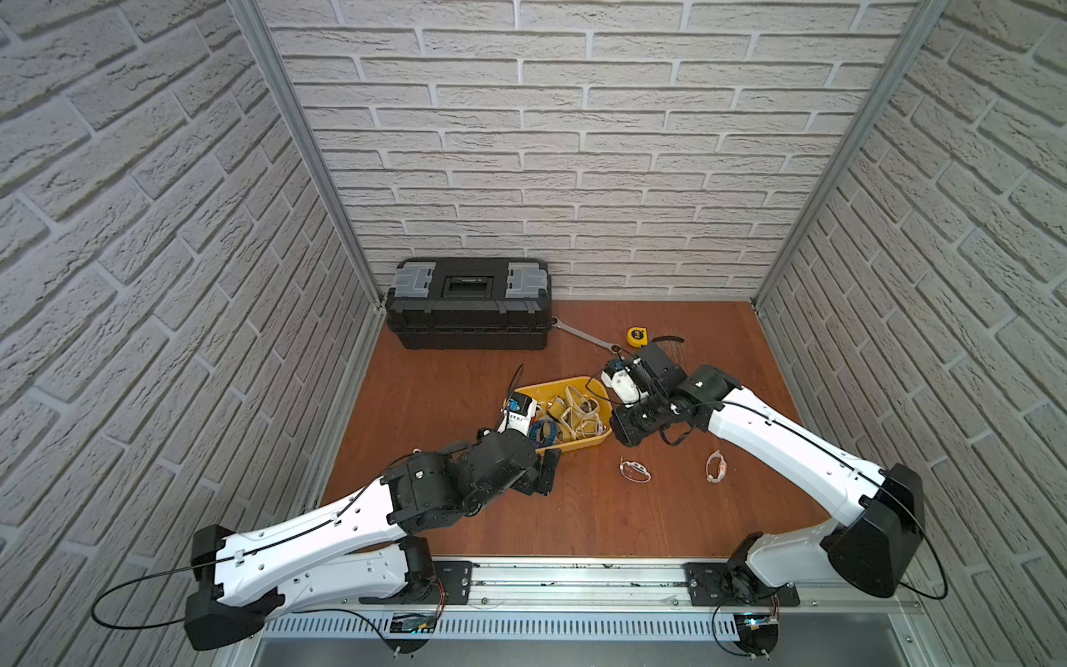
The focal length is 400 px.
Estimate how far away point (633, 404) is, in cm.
69.8
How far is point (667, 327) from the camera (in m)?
1.168
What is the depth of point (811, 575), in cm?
54.6
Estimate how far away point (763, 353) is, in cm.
111.0
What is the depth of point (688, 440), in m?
0.615
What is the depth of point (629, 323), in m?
1.178
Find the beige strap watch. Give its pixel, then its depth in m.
(583, 411), 0.954 m
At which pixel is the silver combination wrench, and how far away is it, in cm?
(557, 322), 116.2 cm
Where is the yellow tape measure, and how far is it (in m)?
(637, 336), 1.110 m
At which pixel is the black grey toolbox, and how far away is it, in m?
(449, 303), 0.978 m
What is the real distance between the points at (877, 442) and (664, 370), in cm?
56.9
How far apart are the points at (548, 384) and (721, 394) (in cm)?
49.6
